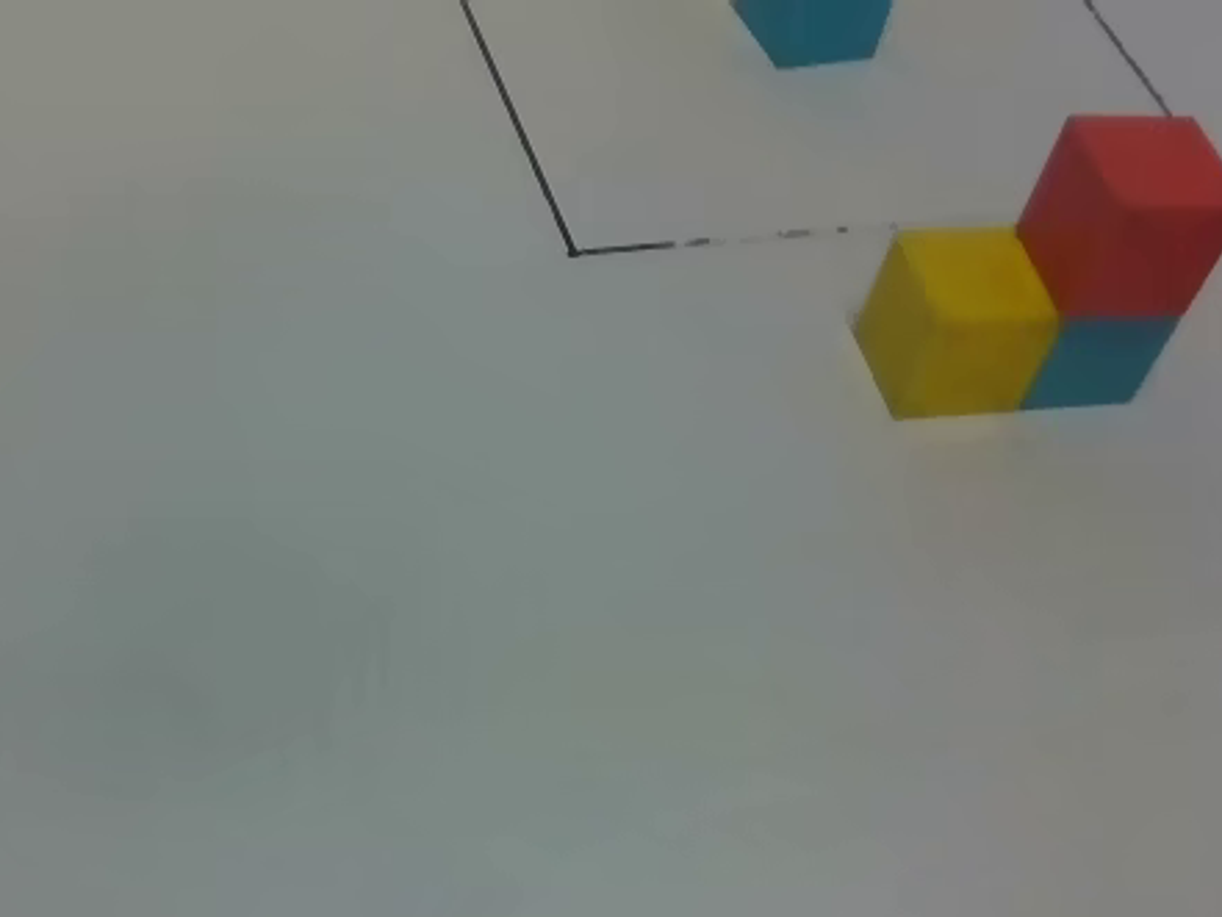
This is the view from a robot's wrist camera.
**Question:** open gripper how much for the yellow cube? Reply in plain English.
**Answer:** Approximately 2.3 inches.

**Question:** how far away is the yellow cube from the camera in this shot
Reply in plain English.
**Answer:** Looks like 18.9 inches.

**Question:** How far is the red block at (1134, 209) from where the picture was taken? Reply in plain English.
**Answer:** The red block at (1134, 209) sits about 17.8 inches away.

